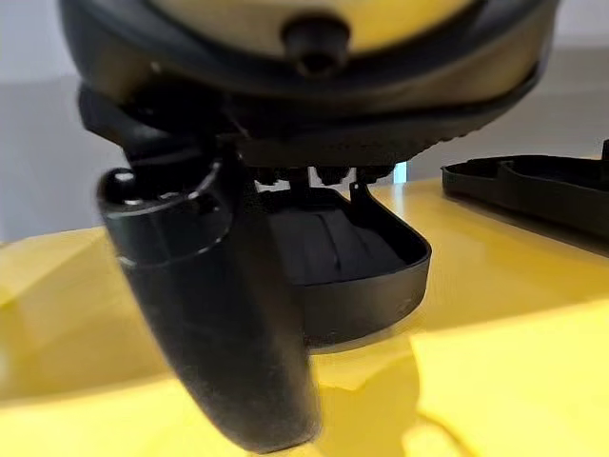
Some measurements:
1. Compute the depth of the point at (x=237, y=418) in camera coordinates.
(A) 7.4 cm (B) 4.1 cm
A
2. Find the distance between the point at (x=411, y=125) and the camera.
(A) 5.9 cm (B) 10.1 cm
A
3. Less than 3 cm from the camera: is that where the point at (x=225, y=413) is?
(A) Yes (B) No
B
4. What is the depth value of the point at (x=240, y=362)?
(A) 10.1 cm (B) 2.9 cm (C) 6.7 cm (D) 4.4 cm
C
